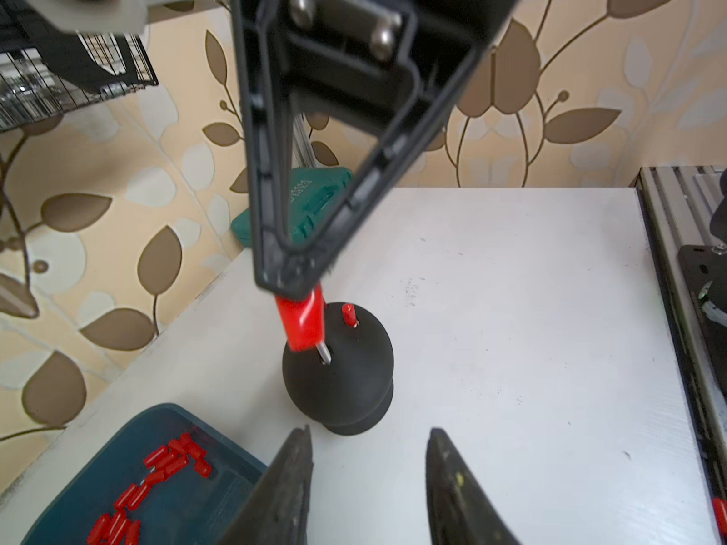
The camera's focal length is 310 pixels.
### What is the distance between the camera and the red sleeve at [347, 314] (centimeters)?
Approx. 28.2 centimeters

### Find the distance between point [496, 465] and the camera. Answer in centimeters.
Approx. 27.8 centimeters

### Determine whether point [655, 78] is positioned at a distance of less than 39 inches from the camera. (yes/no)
Yes

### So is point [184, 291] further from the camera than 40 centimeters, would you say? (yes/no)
Yes

